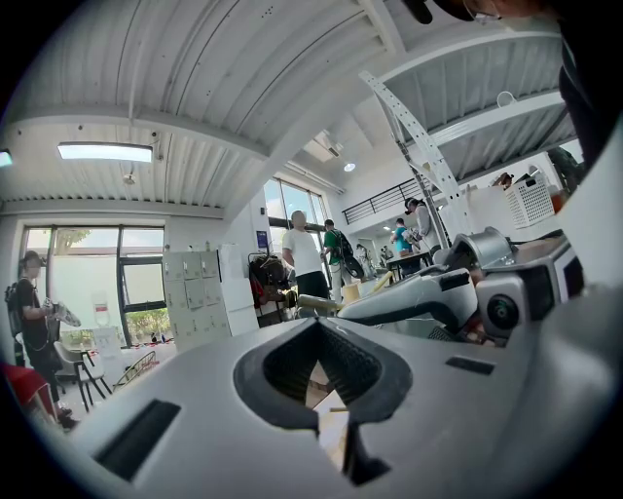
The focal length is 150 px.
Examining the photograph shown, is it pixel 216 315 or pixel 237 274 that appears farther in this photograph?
pixel 237 274

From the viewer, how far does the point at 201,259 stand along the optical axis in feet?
6.883

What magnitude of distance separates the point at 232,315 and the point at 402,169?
7.705 meters

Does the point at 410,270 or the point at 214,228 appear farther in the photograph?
the point at 214,228

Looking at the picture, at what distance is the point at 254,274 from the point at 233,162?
2.111 metres

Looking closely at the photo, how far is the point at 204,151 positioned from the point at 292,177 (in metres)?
4.318

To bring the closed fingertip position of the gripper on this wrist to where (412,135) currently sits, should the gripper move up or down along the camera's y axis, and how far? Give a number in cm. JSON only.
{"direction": "up", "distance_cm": 44.6}

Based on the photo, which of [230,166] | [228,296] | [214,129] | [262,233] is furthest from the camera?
[262,233]

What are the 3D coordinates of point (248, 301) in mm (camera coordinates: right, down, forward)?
(-1195, 1009, 2445)

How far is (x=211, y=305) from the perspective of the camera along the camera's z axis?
200.9 centimetres

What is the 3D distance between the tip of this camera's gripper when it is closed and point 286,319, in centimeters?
321.0

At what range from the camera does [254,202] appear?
380.0cm

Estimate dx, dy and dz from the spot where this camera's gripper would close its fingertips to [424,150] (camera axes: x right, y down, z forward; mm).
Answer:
(358, -371, 260)

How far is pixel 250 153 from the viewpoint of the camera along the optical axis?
62.87 inches

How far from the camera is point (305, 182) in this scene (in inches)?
236.69

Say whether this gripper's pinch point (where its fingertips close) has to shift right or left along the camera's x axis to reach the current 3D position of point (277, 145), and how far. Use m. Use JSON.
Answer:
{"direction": "left", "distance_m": 0.479}

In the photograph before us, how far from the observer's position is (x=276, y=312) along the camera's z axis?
121.07 inches

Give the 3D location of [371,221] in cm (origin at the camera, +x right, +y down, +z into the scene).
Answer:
(273.7, -117.8, 680.4)

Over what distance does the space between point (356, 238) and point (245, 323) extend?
6.619 meters

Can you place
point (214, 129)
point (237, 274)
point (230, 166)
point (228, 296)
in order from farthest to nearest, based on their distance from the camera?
point (237, 274), point (228, 296), point (230, 166), point (214, 129)

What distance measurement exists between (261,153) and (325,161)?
4.989 m

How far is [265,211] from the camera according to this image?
13.164ft

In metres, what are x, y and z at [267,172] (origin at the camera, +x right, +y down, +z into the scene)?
(-0.698, -1.090, 1.977)

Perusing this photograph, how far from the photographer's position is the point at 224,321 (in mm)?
2083

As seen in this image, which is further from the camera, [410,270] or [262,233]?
[262,233]

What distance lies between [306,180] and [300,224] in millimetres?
4932

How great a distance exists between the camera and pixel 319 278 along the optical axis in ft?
5.550
